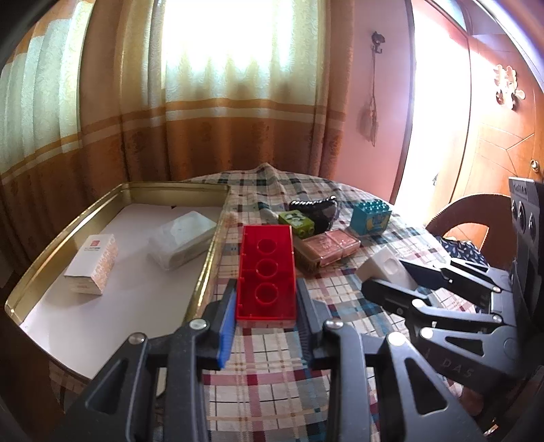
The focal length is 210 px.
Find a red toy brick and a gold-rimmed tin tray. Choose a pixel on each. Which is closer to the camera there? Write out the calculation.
Red toy brick: at (265, 290), depth ≈ 10.7 cm
Gold-rimmed tin tray: at (176, 195), depth ≈ 30.3 cm
Depths: 10.7 < 30.3
Answer: red toy brick
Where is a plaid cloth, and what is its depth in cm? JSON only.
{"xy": [267, 395], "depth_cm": 11.2}
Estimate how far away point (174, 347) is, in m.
0.062
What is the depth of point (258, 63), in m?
0.500
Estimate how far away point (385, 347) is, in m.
0.061
